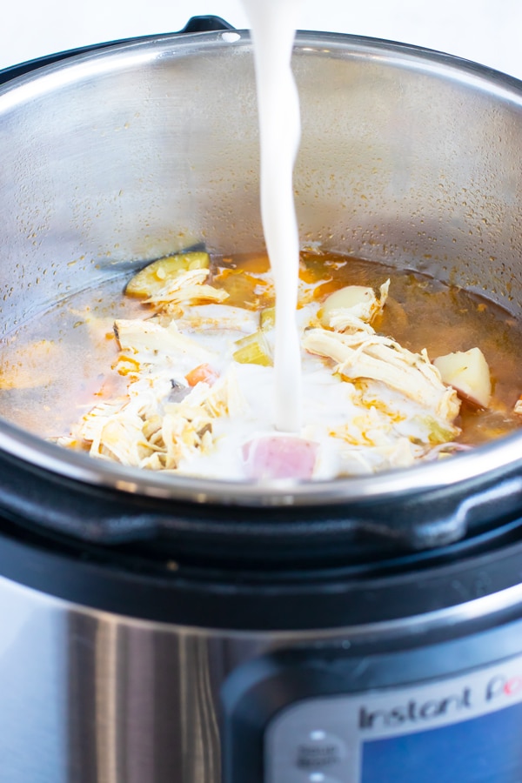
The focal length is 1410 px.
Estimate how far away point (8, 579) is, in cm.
45.3
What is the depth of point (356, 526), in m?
0.436
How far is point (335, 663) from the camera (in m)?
0.437
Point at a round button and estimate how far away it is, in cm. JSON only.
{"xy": [319, 751], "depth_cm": 45.2}
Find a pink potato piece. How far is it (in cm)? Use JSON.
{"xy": [279, 458], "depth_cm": 56.5}
